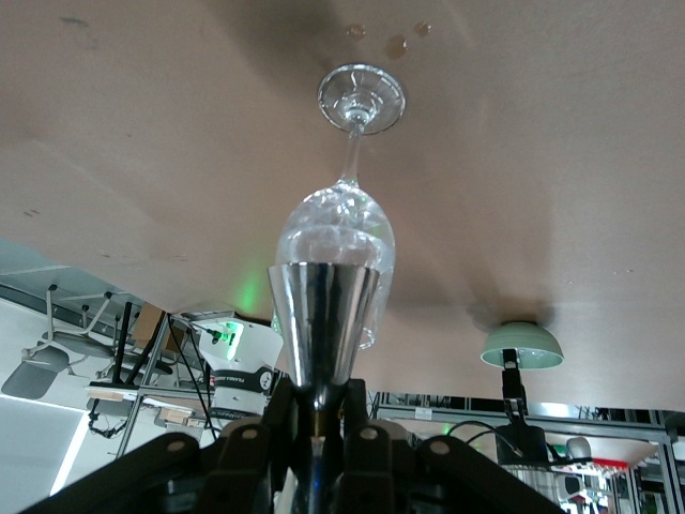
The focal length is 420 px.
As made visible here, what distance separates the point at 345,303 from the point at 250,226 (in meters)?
0.419

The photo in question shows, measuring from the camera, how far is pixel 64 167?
0.476 m

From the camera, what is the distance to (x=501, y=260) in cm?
53.3

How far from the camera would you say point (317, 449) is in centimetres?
14.0

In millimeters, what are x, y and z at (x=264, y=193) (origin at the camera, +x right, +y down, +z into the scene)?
(-92, -78, 472)

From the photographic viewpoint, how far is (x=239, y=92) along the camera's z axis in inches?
13.55

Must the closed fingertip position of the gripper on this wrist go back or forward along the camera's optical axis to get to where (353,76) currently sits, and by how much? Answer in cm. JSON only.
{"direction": "forward", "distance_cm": 14.9}

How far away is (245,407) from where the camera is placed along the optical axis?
33.33 inches

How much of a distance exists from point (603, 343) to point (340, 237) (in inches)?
27.76

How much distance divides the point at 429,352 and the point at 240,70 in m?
0.772

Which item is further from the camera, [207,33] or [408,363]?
[408,363]

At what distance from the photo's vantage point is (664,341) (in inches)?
27.49

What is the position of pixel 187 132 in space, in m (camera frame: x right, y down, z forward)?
(-0.152, -0.124, 0.396)

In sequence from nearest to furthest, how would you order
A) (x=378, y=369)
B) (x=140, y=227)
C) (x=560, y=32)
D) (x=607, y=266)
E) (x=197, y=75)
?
1. (x=560, y=32)
2. (x=197, y=75)
3. (x=607, y=266)
4. (x=140, y=227)
5. (x=378, y=369)

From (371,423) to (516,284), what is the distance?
51.8cm

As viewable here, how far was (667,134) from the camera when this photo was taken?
0.321m

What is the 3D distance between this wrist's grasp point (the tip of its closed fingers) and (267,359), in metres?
0.767

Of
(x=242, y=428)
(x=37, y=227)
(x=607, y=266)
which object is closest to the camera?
(x=242, y=428)

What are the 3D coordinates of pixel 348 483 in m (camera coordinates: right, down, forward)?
(0.001, 0.048, 0.090)

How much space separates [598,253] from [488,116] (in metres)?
0.264

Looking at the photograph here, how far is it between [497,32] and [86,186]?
1.595 ft

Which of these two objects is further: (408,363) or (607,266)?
(408,363)

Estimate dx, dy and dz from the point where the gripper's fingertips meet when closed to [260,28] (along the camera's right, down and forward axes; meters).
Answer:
(-0.050, -0.226, 0.126)

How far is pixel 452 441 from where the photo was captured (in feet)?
0.362

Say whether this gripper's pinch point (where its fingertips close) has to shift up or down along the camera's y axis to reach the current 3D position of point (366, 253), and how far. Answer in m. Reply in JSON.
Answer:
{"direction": "up", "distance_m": 0.067}

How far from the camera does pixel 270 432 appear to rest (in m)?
0.120
